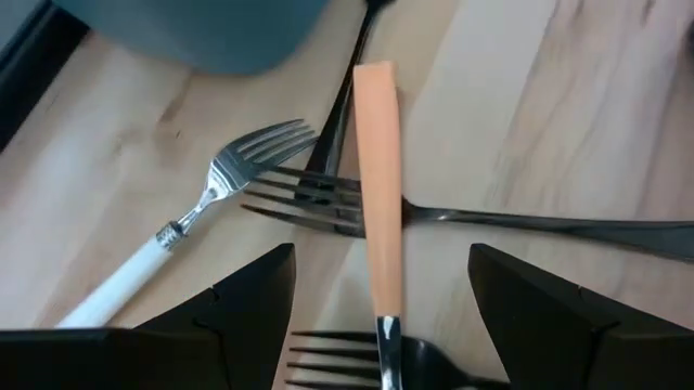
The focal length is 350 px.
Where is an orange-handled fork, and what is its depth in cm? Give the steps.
Location: (377, 195)
Edge pixels: (365, 227), (400, 225)
Size in the image = √((400 − 365)² + (227 − 225)²) = 35 px
Actual size ≈ 1.4 cm
Depth = focal length × actual size ÷ size in the image = 350 × 1.4 ÷ 35 = 14.0 cm
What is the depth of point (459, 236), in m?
0.139
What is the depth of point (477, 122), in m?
0.152
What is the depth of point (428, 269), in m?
0.137
